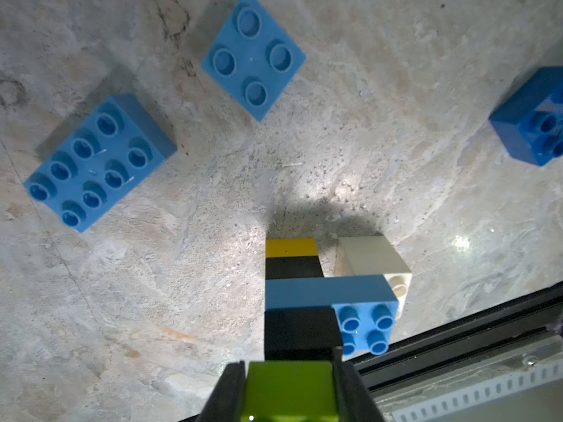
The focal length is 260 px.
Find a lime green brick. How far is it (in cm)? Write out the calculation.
Pixel: (290, 408)
Opposite edges: (243, 407), (336, 407)
Size in pixels = 336 − 243 = 93 px
True size ≈ 2.6 cm
Depth = focal length × true size ÷ size in pixels = 260 × 2.6 ÷ 93 = 7.3 cm
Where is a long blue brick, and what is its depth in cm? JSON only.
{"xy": [118, 145], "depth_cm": 11.7}
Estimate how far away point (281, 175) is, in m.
0.147
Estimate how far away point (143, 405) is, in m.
0.238
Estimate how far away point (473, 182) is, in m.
0.157
